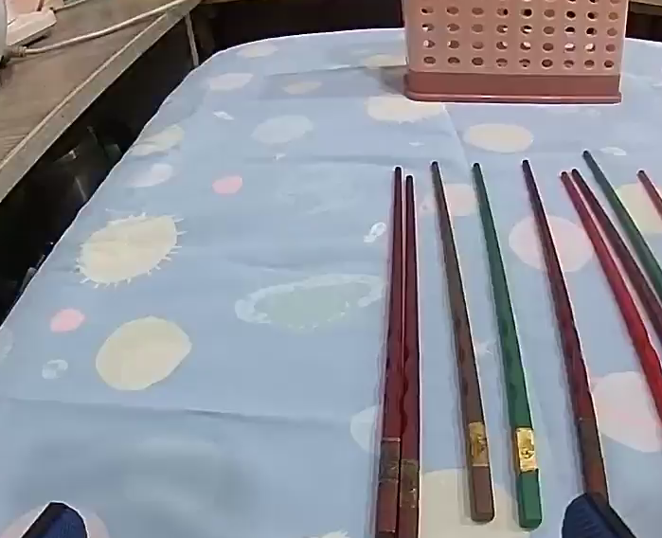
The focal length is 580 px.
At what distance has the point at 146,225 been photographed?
35.0 cm

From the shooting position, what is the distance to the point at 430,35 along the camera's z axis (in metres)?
0.426

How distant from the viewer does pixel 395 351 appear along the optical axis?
25.0 centimetres

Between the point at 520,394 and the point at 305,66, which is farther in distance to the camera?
the point at 305,66

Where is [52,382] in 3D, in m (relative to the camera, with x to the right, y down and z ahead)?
(-0.136, 0.053, 0.257)

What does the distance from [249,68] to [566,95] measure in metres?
0.301

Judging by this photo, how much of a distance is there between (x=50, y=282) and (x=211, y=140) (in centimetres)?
17.3

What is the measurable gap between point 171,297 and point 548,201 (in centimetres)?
22.2

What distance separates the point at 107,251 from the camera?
1.100 feet

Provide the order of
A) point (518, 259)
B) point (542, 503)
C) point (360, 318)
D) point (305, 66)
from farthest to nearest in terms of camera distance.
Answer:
1. point (305, 66)
2. point (518, 259)
3. point (360, 318)
4. point (542, 503)

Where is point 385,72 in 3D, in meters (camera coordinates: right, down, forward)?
(0.050, -0.180, 0.509)

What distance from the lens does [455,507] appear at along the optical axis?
0.627 ft

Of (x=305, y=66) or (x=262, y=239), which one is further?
(x=305, y=66)

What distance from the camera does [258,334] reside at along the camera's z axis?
0.882ft

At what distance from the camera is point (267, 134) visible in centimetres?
42.7

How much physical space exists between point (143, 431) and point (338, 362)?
8.9cm

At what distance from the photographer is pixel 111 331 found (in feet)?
0.920

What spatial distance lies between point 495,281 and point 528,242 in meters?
0.040

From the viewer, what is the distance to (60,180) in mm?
605

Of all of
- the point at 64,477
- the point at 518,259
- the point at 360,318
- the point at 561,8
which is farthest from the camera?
the point at 561,8

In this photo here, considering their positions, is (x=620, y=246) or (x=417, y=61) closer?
(x=620, y=246)

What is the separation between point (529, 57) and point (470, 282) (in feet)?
0.798

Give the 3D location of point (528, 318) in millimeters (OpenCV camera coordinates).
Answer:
(92, 22, 258)
